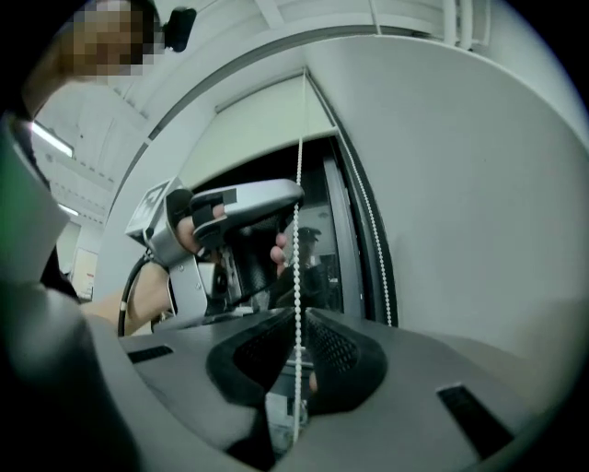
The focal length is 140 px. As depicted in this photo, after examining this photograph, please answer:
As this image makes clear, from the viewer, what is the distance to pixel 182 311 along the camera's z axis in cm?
9.5

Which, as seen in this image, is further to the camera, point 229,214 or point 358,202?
point 358,202

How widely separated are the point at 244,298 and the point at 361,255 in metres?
0.198

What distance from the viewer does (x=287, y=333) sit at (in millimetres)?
90

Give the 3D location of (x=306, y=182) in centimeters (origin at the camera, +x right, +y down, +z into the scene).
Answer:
(3.0, -14.4, 35.7)

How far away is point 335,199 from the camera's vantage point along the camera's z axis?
29.1 cm

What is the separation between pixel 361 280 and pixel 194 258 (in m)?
0.237

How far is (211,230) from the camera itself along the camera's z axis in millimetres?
111

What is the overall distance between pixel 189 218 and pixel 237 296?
8.9 cm

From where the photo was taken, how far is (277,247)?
0.149 meters

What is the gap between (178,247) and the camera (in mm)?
99

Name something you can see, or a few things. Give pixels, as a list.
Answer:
- bead chain [299, 164]

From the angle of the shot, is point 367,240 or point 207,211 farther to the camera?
point 367,240

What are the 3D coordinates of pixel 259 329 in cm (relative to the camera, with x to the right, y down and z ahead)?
(-2.0, 5.2, 6.7)

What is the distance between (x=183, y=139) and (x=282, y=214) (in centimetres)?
96.8

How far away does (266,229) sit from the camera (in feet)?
0.498

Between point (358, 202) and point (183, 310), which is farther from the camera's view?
point (358, 202)

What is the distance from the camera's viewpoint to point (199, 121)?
2.268 feet
